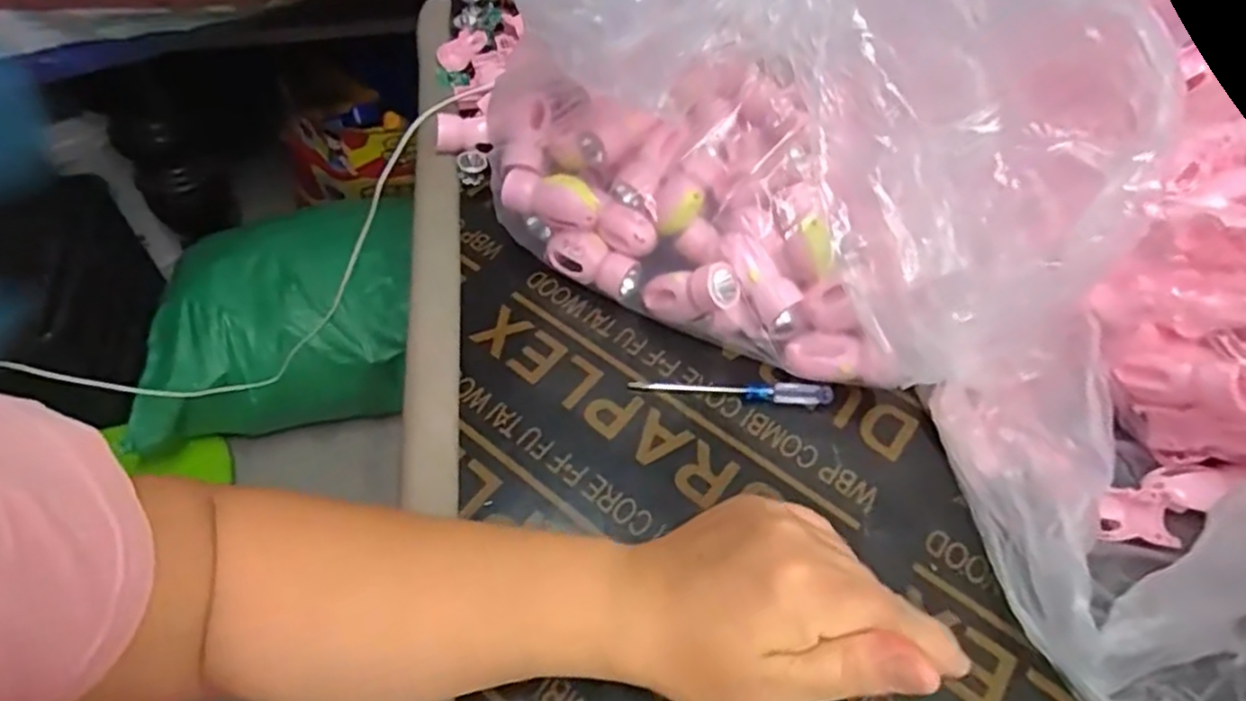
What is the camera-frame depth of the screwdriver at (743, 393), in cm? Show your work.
Edges: (633, 381), (832, 401)
Real size parallel to the image plane ≈ 12.8 cm
Size in pixels = √((832 - 633)² + (401 - 381)²) = 200 px
Focal length ≈ 710 px
Depth = focal length × real size / size in pixels = 710 × 12.8 / 200 = 45.4 cm
